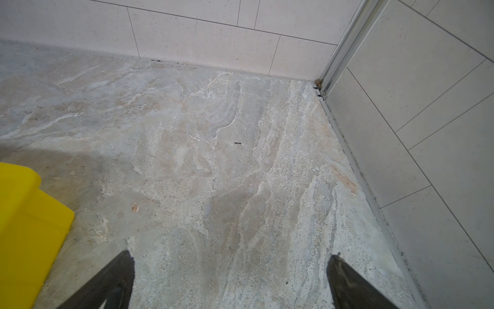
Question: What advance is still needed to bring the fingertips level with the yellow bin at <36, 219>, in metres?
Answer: 0.058 m.

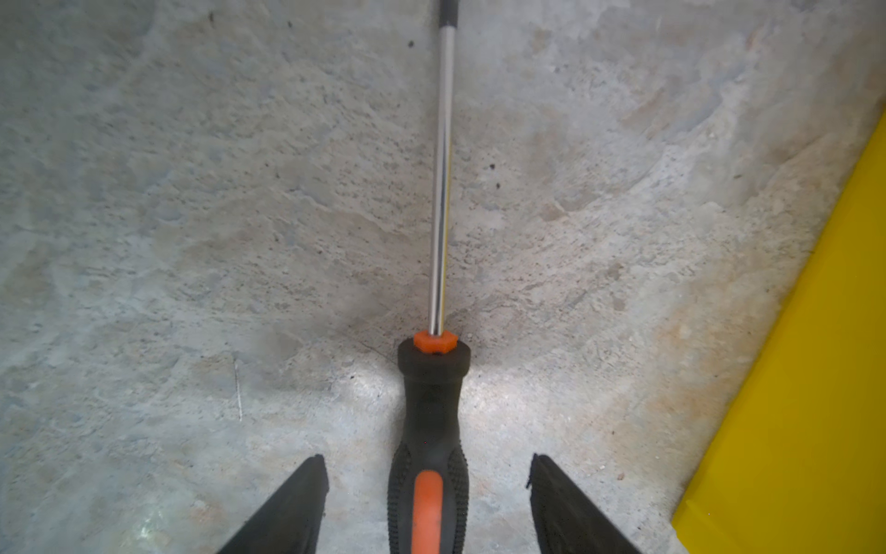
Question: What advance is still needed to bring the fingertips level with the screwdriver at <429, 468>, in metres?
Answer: 0.008 m.

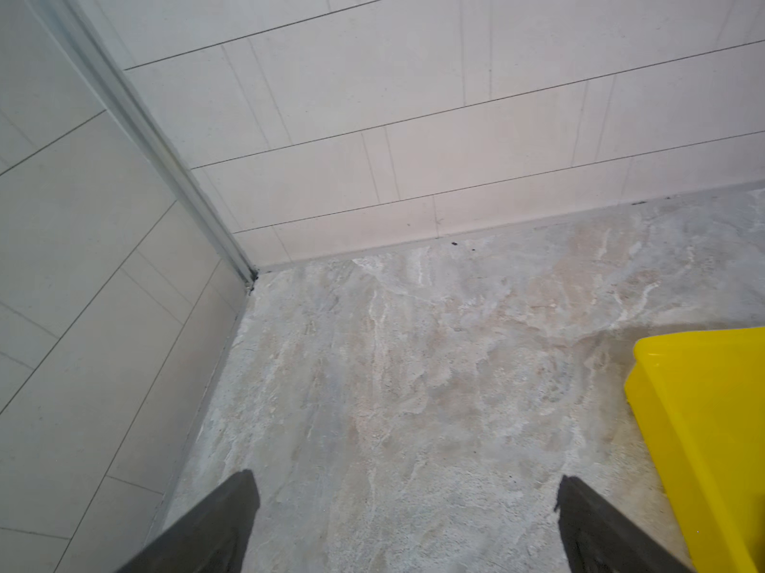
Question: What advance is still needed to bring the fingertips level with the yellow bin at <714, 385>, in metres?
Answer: 0.204 m.

